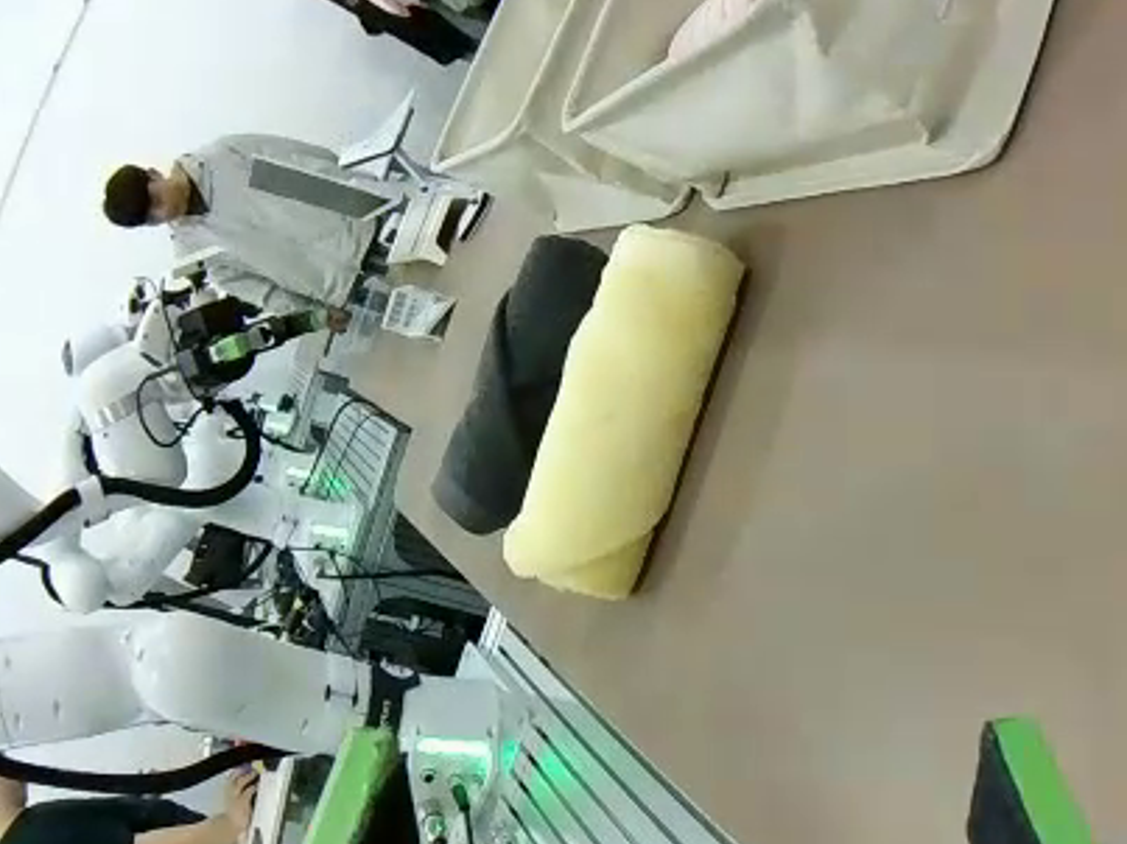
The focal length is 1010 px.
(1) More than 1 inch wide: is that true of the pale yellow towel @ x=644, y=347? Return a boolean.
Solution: True
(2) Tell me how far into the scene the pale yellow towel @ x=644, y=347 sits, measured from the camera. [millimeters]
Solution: It's 546 millimeters away.
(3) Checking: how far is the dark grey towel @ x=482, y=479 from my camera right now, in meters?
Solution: Roughly 0.702 meters from the viewpoint.
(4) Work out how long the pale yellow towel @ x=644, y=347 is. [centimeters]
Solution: About 20.5 centimeters, I think.
